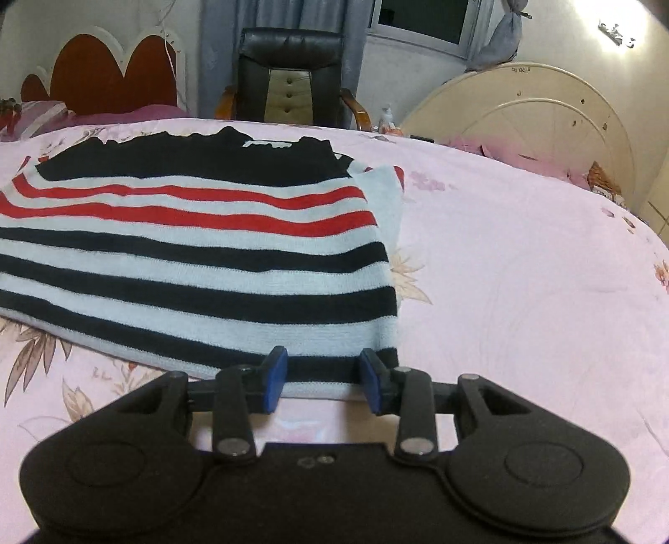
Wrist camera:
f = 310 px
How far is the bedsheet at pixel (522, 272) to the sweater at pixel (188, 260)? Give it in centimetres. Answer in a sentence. They're about 26.6 centimeters apart.
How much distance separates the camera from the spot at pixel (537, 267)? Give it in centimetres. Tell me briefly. Depth: 24.6 centimeters.
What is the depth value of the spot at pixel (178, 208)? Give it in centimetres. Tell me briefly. Roughly 21.2 centimeters.
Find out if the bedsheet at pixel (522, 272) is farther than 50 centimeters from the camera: no
